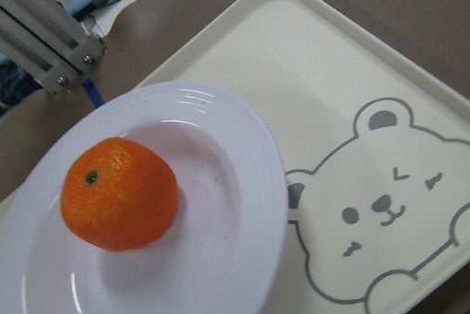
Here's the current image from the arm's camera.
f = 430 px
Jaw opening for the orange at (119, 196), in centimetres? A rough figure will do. 7 cm
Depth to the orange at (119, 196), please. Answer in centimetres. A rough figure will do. 25 cm
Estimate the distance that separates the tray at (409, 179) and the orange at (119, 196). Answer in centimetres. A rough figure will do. 16 cm
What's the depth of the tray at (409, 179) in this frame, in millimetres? 238 mm
